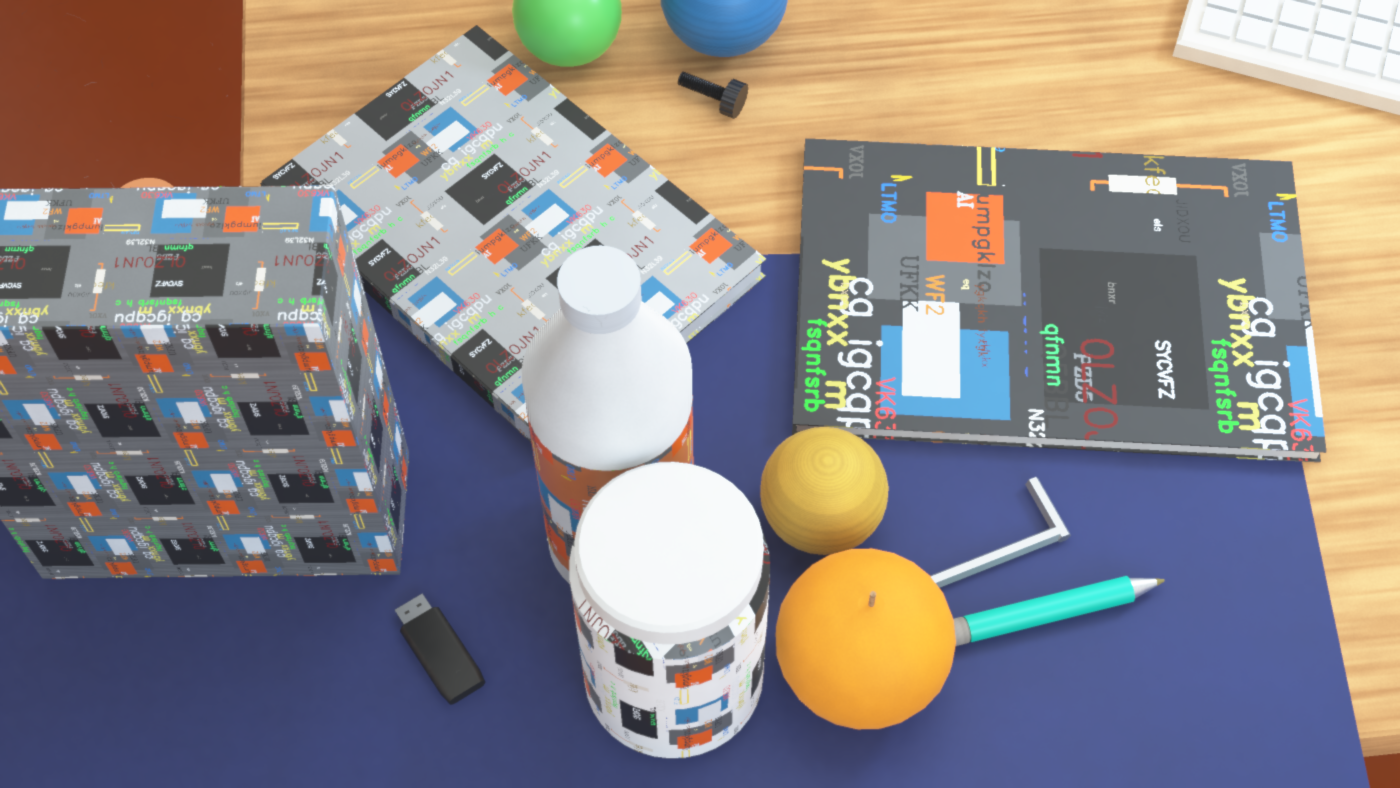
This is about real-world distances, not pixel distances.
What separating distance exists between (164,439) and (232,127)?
1218 millimetres

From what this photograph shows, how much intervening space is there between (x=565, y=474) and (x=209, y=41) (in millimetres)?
1345

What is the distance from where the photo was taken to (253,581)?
2.818 feet

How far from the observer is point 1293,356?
0.905 m

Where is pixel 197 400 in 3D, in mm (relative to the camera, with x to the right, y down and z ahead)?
(-190, 2, 725)

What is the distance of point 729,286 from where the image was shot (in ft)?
3.018

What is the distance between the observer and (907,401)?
893 mm

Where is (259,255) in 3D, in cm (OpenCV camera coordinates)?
(-16.0, -5.0, 69.5)

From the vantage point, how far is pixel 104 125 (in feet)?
6.261

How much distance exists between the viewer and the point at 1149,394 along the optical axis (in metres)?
0.895

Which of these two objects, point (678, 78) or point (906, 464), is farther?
point (678, 78)

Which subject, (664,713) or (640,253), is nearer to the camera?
(664,713)

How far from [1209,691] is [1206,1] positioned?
1.266ft

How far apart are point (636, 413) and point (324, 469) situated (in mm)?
139

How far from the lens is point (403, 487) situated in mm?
872

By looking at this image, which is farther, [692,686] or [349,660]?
[349,660]

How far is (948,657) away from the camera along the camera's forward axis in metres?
0.789
